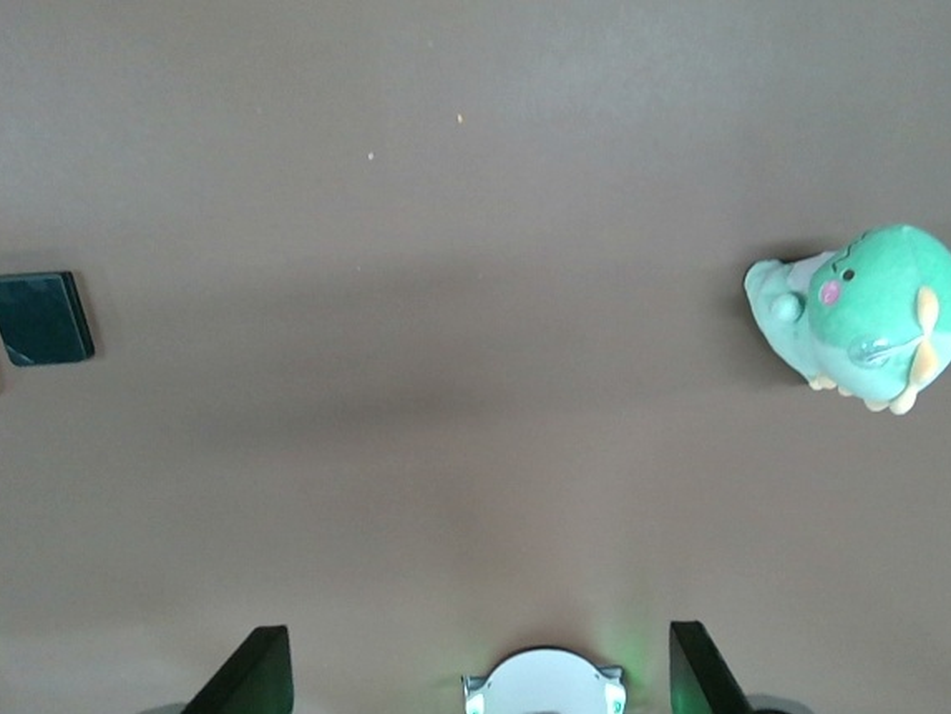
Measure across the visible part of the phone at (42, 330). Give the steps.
Real size ≈ 8.7 cm
Opposite edges: (37, 272), (45, 365)
Size in the image = √((45 - 37)² + (365 - 272)²) = 93 px
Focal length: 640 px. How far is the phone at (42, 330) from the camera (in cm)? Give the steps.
Depth = focal length · real size / size in the image = 640 · 8.7 / 93 = 59.9 cm
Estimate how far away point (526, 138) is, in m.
0.542
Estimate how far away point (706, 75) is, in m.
0.524
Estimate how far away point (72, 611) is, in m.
0.717
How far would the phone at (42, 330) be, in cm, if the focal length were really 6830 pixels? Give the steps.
Depth = focal length · real size / size in the image = 6830 · 8.7 / 93 = 638.9 cm
